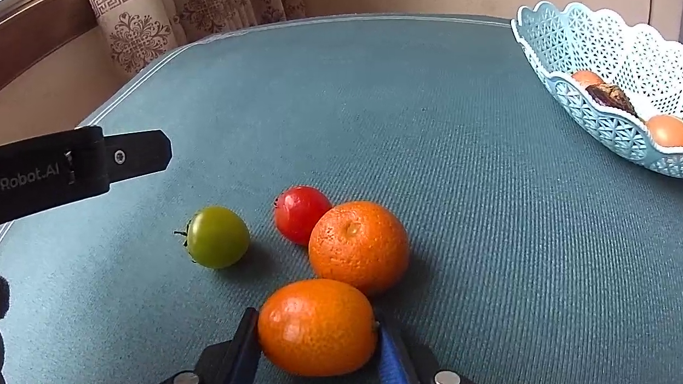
Q1. If a loop walks image rows from top to bottom, which of the larger orange fruit at x=315, y=324 or the small glossy red tomato at x=299, y=206 does it hit last?
A1. The larger orange fruit

Q2. Which of the larger orange fruit at x=315, y=324 or the small glossy red tomato at x=299, y=206 sits with a smaller gap to the image's upper border?
A2. The small glossy red tomato

